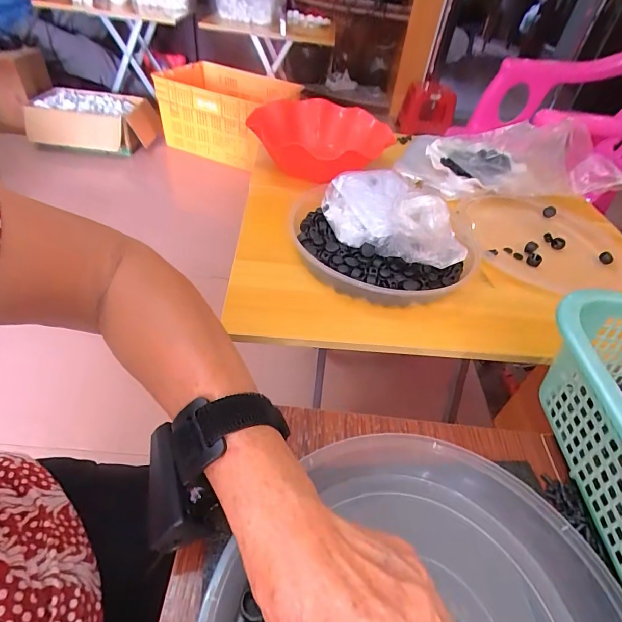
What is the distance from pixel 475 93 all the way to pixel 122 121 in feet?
6.54

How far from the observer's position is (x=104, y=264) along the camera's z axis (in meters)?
0.25

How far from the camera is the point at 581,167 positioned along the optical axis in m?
0.56

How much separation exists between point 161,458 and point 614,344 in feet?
1.28

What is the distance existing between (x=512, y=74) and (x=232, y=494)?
143.1 centimetres

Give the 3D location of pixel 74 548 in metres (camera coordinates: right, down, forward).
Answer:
(-0.182, 0.182, 0.298)

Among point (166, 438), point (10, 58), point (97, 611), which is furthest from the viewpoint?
point (10, 58)

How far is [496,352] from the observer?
0.41m

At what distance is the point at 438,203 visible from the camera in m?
0.41

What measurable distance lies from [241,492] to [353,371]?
966 millimetres

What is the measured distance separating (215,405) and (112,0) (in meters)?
2.03

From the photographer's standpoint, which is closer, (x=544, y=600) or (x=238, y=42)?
(x=544, y=600)

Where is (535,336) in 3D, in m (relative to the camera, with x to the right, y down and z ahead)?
(0.245, 0.028, 0.424)

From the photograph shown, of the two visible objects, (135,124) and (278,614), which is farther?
(135,124)

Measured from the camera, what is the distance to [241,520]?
0.603ft

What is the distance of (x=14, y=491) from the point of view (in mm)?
302

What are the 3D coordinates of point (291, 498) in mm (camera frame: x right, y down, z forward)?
(-10, 91, 189)

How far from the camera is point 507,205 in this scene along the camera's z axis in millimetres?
606

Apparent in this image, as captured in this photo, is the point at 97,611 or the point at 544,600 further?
the point at 97,611

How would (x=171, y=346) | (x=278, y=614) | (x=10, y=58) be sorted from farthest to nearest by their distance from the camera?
(x=10, y=58)
(x=171, y=346)
(x=278, y=614)

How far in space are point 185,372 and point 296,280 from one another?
0.808 feet

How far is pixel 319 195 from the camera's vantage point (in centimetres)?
53.9

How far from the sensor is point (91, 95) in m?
1.69
